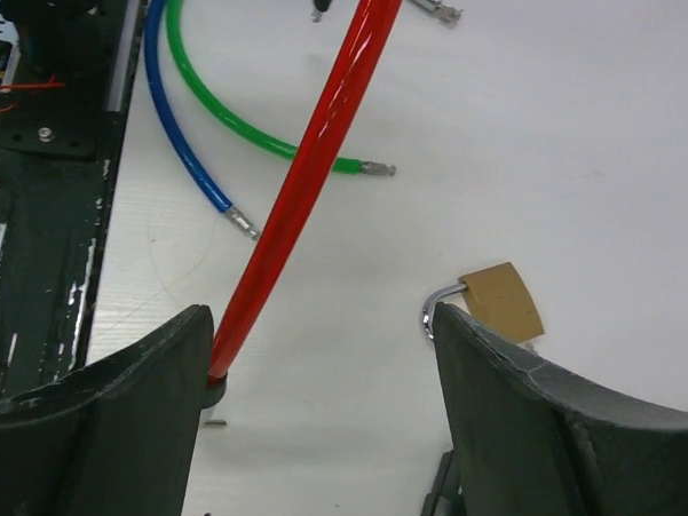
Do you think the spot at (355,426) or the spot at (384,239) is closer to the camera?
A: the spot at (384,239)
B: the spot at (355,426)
B: the spot at (355,426)
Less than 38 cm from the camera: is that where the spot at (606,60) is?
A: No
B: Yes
A: No
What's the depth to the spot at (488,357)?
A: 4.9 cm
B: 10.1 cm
B: 10.1 cm
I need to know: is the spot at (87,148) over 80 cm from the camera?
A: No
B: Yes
A: No
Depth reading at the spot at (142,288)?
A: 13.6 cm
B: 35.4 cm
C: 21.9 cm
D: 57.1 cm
B: 35.4 cm
